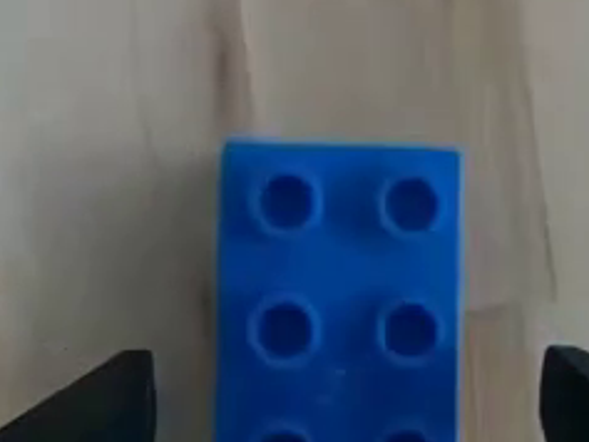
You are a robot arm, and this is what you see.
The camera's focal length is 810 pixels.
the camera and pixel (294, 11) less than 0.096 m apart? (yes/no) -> no
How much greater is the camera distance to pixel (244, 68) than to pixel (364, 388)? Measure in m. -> about 0.023 m
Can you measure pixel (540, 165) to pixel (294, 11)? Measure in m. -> about 0.047 m
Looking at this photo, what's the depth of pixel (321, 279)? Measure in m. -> about 0.103 m
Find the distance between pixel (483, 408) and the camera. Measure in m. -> about 0.128 m
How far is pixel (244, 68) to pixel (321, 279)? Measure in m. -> about 0.040 m
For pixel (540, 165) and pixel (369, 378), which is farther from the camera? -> pixel (540, 165)
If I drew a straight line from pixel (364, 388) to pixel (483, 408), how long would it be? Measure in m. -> about 0.035 m
